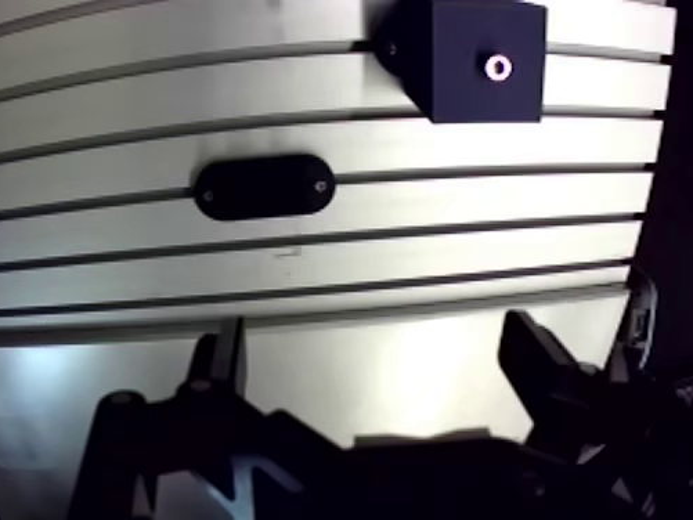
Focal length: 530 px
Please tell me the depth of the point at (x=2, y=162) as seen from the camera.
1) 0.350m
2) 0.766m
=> 1
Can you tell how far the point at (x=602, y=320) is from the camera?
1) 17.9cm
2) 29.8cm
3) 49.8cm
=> 3
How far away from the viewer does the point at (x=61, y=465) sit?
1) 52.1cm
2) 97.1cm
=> 1
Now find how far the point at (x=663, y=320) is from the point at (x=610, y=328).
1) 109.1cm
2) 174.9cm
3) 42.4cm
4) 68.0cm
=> 2
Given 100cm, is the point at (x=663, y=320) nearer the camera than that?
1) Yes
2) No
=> 2
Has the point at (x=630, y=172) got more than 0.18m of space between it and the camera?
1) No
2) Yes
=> 2
